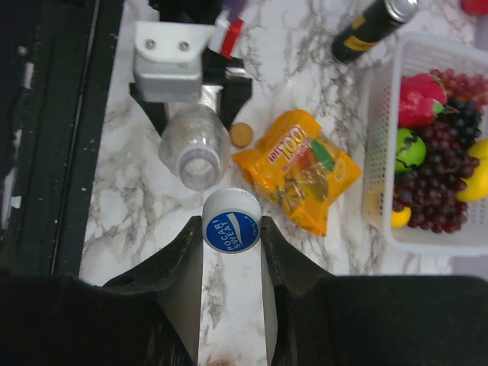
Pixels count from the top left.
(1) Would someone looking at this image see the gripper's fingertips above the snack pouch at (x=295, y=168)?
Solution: No.
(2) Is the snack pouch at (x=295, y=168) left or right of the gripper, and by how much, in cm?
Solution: Probably 8 centimeters to the right.
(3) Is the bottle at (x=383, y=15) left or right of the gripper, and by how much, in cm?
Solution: Probably 21 centimeters to the right.
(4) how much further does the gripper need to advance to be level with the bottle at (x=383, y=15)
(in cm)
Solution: Around 37 centimeters forward.
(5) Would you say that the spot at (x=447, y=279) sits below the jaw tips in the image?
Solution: Yes.
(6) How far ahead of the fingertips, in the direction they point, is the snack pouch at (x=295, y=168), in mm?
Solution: It's 226 millimeters.
